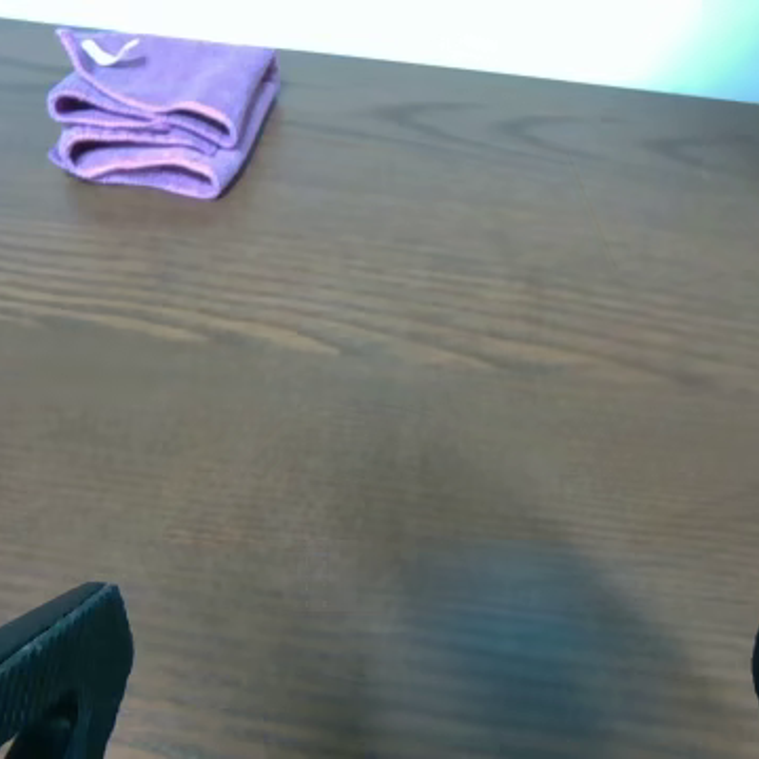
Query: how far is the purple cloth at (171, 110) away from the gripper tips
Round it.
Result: The separation between the fingertips and the purple cloth measures 14 inches.
